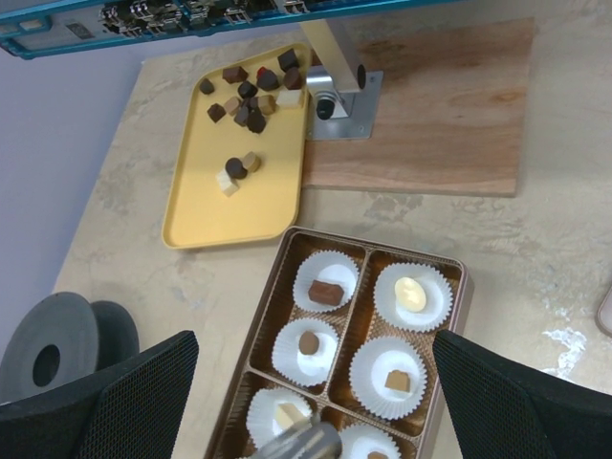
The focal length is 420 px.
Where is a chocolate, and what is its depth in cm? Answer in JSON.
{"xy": [324, 292], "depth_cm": 45.6}
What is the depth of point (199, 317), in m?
0.55
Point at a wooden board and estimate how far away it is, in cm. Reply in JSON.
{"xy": [442, 145], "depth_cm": 46.7}
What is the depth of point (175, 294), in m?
0.58
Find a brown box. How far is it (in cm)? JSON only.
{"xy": [358, 324], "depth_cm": 41.8}
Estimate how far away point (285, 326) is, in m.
0.46
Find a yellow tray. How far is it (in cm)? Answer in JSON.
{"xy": [211, 219], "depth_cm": 57.6}
